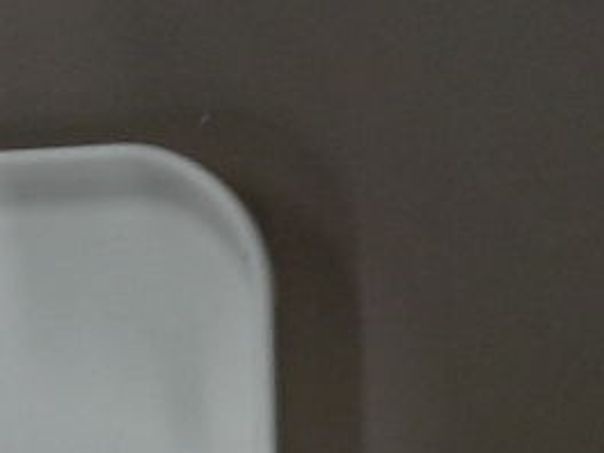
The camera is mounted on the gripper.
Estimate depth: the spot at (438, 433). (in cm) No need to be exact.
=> 23 centimetres
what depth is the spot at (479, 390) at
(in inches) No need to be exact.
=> 9 inches
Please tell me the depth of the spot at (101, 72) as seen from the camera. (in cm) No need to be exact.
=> 25 centimetres
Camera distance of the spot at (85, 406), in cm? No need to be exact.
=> 25 centimetres
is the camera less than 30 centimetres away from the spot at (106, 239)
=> yes
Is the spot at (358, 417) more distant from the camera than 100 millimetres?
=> yes
